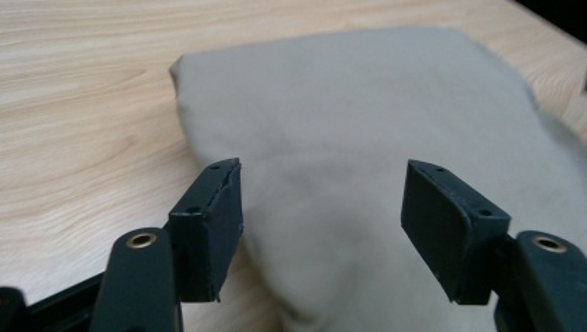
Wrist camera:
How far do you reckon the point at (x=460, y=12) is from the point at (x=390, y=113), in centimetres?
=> 31.1cm
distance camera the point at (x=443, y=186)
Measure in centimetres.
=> 8.1cm
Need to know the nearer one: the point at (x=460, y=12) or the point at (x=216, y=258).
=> the point at (x=216, y=258)
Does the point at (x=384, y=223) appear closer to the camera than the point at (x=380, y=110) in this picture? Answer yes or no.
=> yes
